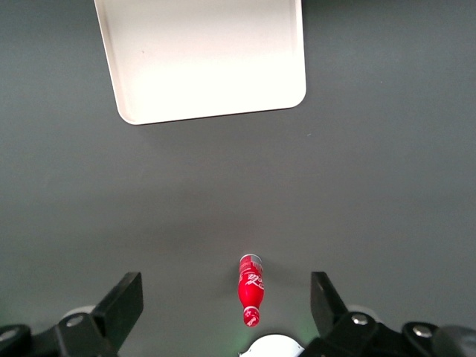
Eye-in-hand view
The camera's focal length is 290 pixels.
In the eye-in-hand camera, the up/down gap between the gripper's aim and the bottle located at (x=251, y=289) is 21.1 cm down.
Projected onto the approach axis, the distance from the fingertips to the bottle located at (x=251, y=289) comes to 37.5 cm.
Measured sideways from the fingers, the position of the bottle located at (x=251, y=289) is 2.8 cm right.
